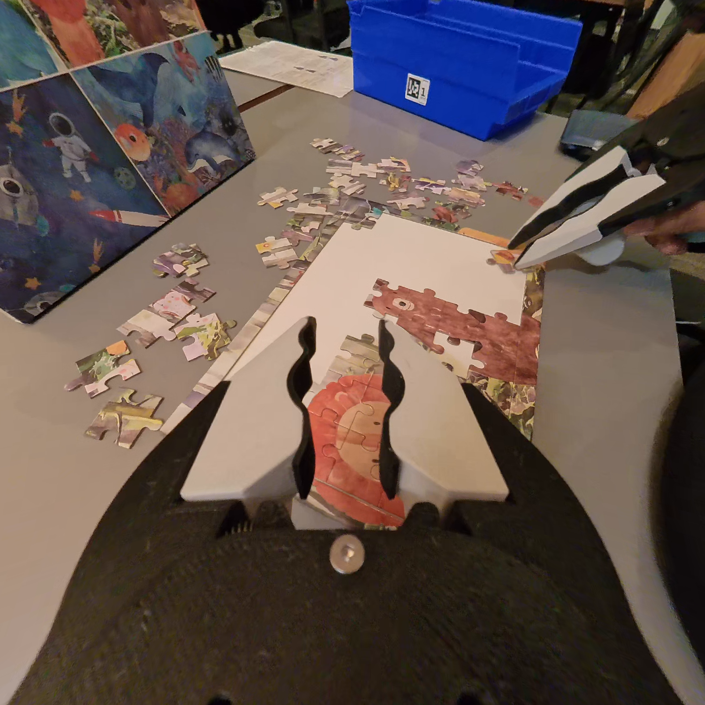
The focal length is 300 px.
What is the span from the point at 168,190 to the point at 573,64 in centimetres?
192.1

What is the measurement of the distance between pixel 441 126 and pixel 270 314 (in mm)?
442

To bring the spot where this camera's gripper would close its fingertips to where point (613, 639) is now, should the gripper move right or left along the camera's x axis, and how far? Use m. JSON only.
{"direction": "right", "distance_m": 0.039}

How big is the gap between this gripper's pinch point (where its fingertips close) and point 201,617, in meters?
0.124

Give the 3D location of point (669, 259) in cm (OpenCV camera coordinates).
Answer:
(32.4, -9.5, 30.2)

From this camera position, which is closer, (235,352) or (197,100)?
(235,352)

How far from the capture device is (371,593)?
0.046 m

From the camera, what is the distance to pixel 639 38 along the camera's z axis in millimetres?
1306

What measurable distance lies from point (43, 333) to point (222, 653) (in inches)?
10.97

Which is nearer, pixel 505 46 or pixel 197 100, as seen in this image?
pixel 197 100

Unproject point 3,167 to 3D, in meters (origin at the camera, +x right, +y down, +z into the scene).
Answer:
(-0.229, -0.121, 0.194)

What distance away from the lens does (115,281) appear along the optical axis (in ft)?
0.813

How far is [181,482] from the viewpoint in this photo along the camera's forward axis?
0.065 m

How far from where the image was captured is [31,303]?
21.7cm

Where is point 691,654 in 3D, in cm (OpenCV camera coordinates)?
(15.7, 14.0, 13.7)

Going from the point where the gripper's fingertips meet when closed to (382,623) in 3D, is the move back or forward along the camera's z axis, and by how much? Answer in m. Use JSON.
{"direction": "back", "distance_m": 0.110}

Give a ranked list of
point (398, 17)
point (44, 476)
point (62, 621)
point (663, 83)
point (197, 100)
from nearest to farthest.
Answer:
point (62, 621) → point (44, 476) → point (197, 100) → point (398, 17) → point (663, 83)

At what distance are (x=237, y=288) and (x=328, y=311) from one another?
8.1cm

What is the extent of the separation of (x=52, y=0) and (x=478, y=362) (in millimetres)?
386

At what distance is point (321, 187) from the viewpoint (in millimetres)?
346

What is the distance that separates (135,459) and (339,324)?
157mm

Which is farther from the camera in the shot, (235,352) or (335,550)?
(235,352)

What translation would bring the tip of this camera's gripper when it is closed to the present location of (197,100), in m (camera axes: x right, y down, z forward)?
(-0.156, -0.239, 0.145)

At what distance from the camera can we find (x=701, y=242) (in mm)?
241

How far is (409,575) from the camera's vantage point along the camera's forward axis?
0.156 ft

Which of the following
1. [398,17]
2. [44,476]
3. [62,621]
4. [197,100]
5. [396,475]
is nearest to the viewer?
[62,621]

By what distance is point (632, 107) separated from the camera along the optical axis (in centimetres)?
186.0
